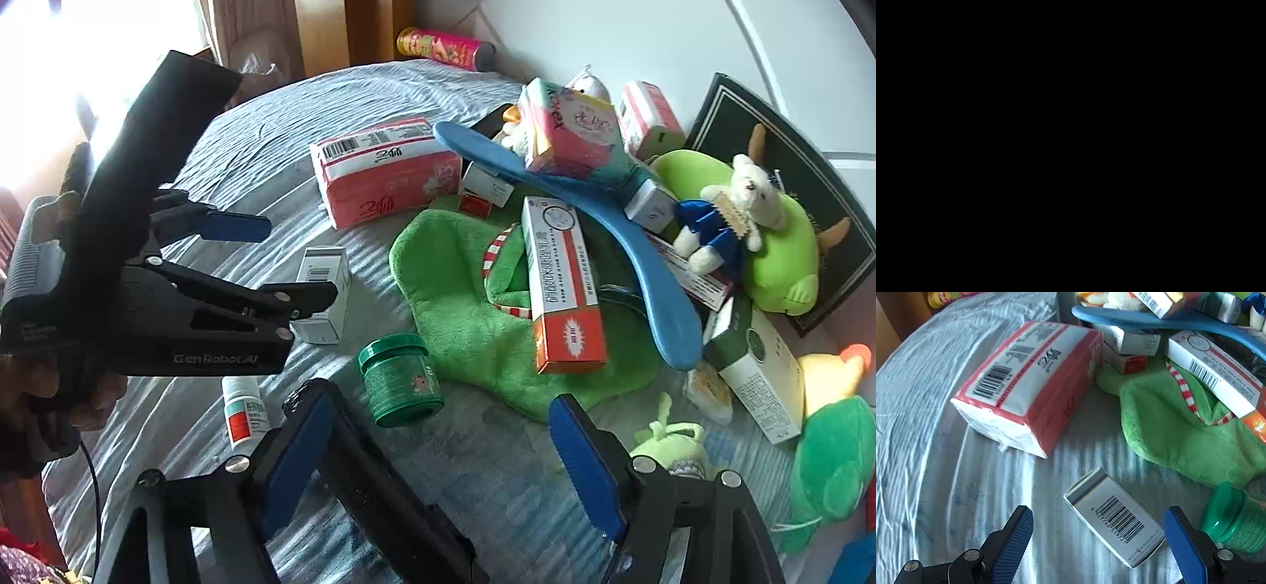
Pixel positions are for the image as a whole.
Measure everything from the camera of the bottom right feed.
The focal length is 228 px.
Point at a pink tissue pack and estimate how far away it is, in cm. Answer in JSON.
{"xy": [1029, 384], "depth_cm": 14.5}
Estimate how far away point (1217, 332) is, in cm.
19.2
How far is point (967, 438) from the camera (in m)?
0.190
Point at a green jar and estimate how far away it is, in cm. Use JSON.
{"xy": [1238, 517], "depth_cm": 11.5}
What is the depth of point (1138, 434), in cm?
15.9
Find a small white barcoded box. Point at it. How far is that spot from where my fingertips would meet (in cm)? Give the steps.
Where the fingertips would meet: at (1099, 507), depth ≈ 13.1 cm
Small white barcoded box: at (1114, 521), depth ≈ 12.7 cm
Ahead = object depth − fingertip depth = 12.7 − 13.1 = -0.4 cm
Right of the fingertips ≈ 0.9 cm
Down from the fingertips ≈ 0.7 cm
Total distance = √(ahead² + right² + down²) = √((-0.4)² + 0.9² + 0.7²) = 1.2 cm
